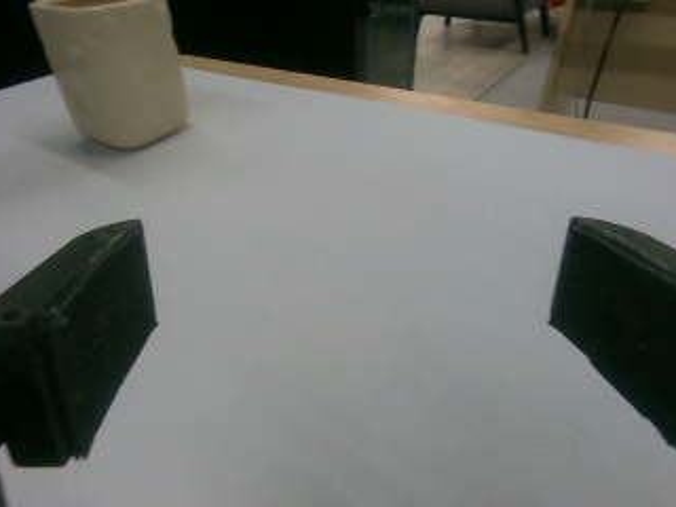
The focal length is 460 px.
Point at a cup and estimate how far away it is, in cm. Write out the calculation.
Location: (110, 49)
Opposite edges: (58, 80), (178, 54)
Span in pixels = sqrt((178 - 58)^2 + (80 - 54)^2) = 123 px
Physical span ≈ 9.5 cm
Distance from the camera = focal length * physical span / span in pixels = 460 * 9.5 / 123 = 35.5 cm
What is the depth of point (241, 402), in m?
0.187
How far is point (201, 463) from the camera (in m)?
0.168
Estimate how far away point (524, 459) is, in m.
0.162
